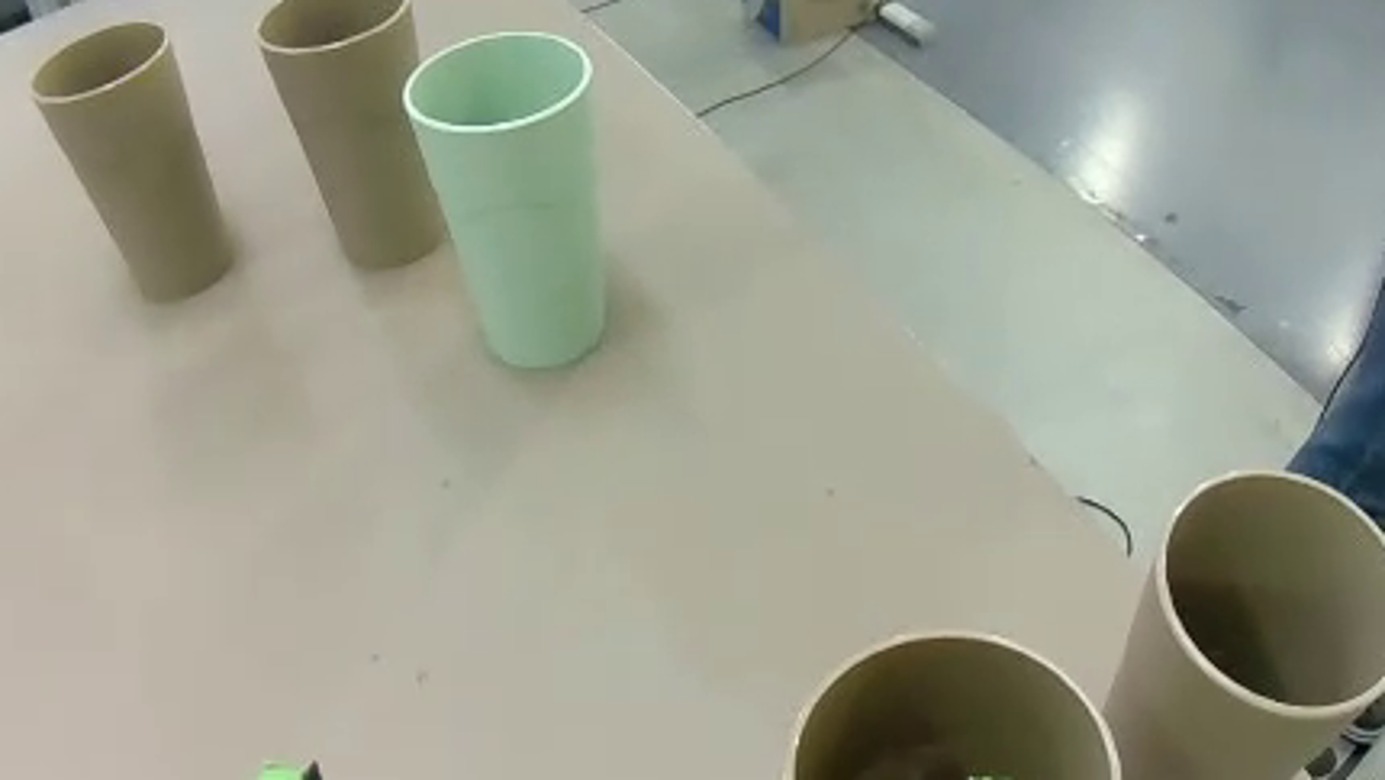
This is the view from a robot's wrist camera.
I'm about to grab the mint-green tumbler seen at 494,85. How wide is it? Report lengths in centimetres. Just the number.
7.2

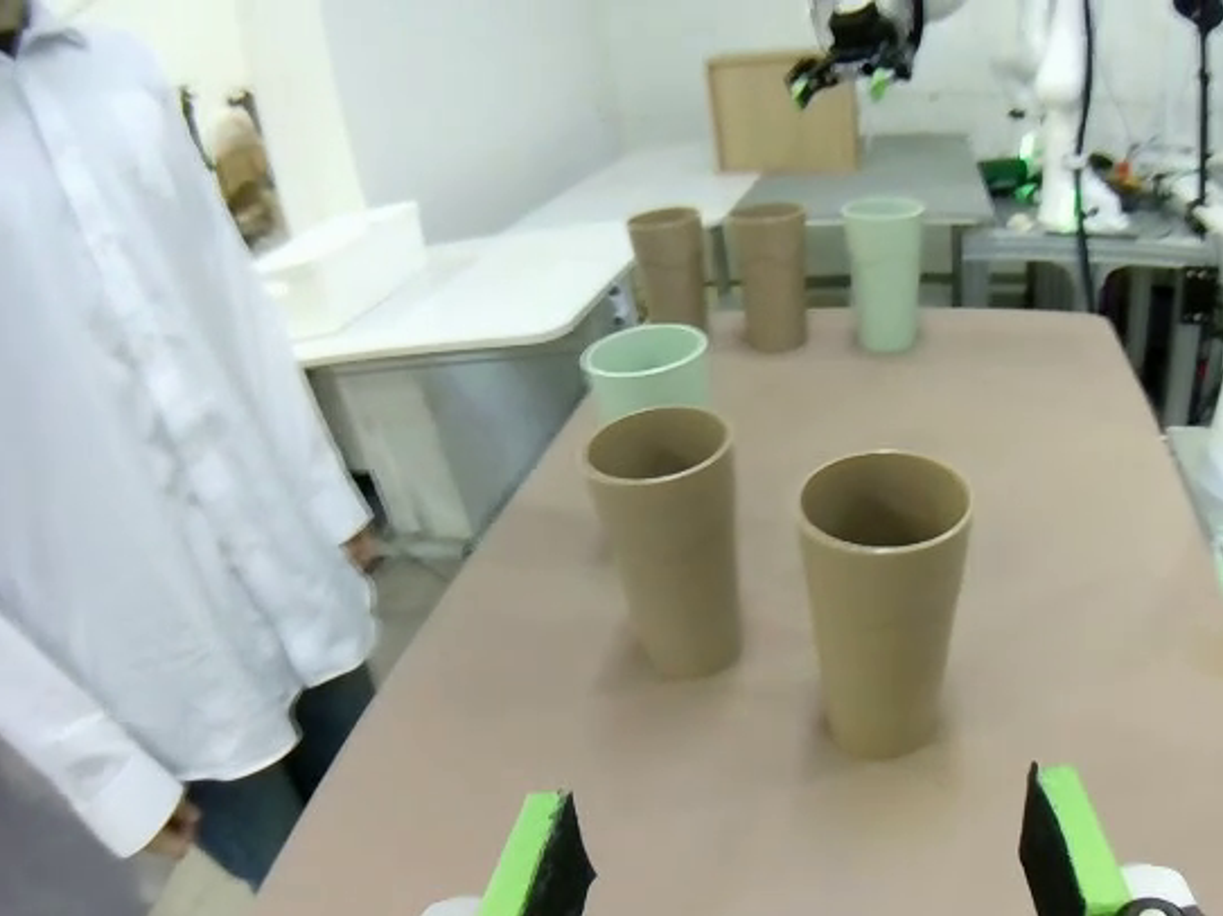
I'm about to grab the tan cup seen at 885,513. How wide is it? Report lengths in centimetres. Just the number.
7.2

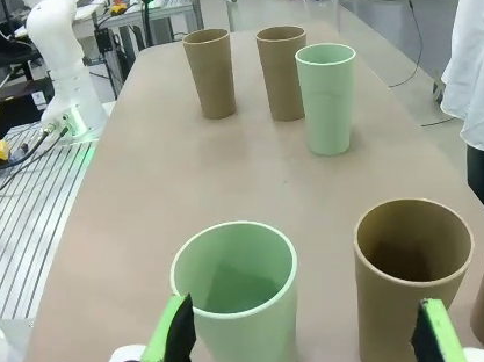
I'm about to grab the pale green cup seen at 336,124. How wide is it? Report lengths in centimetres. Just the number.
7.2

